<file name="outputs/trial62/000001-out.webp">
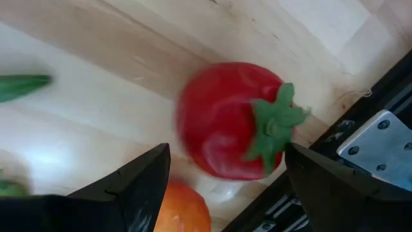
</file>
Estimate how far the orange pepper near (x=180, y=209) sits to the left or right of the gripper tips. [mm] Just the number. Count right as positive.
-31

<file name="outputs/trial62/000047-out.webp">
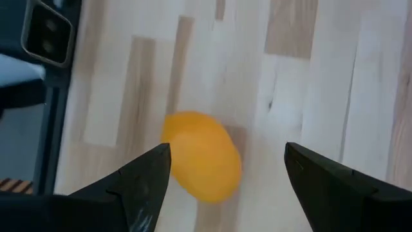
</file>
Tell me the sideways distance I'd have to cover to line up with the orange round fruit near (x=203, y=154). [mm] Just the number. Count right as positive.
-15

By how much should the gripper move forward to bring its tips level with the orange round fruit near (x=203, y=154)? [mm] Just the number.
41

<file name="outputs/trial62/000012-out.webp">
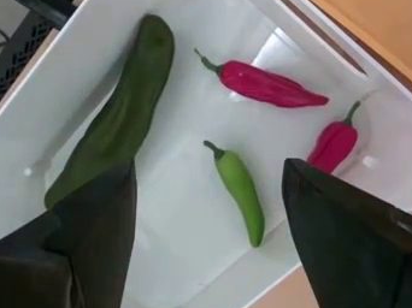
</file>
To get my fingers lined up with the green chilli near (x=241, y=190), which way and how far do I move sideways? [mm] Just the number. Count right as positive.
26

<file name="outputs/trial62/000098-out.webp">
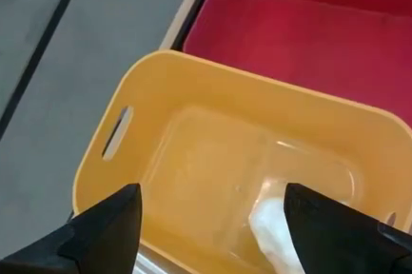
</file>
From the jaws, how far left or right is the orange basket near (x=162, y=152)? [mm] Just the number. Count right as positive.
-32

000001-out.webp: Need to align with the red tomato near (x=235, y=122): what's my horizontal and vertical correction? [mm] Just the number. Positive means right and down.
[2, -19]

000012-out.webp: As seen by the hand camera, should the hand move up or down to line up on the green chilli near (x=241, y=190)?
down

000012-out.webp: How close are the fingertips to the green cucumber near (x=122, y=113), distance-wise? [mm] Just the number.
102

